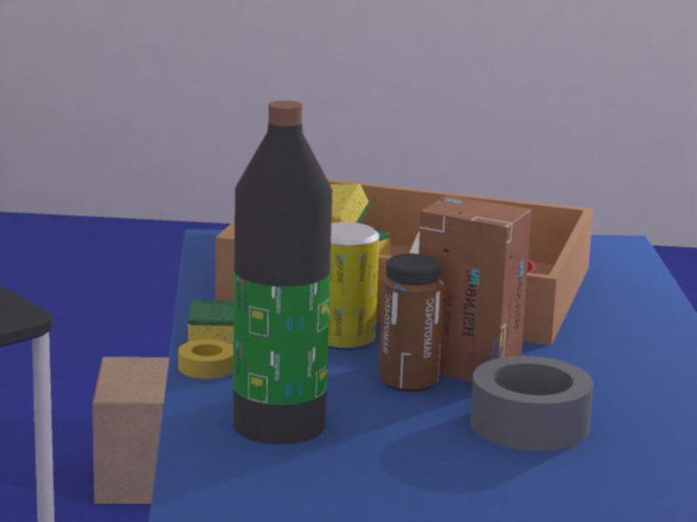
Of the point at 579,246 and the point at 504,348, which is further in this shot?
the point at 579,246

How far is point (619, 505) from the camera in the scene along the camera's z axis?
1509 millimetres

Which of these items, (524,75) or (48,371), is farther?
(524,75)

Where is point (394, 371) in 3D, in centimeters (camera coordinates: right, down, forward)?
(4.5, 10.9, 171.7)

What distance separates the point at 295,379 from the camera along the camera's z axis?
1585 millimetres

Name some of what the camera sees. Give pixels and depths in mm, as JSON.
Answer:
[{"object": "jar", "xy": [411, 322], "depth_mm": 1695}, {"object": "bottle", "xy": [281, 286], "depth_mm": 1552}]

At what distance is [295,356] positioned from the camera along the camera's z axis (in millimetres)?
1578

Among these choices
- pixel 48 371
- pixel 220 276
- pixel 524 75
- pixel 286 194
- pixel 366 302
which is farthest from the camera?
pixel 524 75

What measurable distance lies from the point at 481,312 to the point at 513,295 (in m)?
0.04

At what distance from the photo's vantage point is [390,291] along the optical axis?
1.70m

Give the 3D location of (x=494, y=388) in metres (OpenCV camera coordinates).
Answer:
(0.136, 0.119, 1.621)

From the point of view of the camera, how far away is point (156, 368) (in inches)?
130.83

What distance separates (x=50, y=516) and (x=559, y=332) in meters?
1.38

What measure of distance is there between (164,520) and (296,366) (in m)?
0.20

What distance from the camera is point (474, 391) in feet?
5.37

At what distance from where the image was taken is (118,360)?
335.4 cm

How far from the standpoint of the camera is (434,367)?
1723mm

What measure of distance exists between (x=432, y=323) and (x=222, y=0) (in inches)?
120.49
